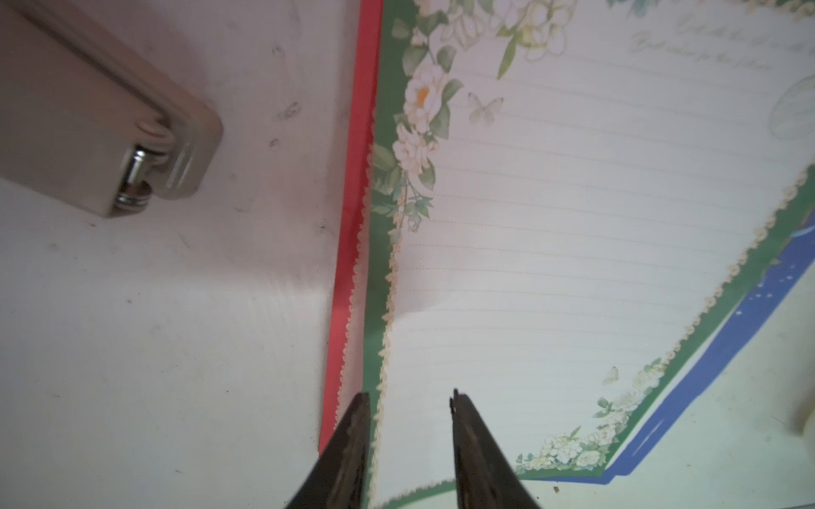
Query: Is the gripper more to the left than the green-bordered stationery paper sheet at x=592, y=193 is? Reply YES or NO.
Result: YES
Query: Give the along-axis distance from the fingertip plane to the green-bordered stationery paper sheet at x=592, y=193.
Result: ~1.8 in
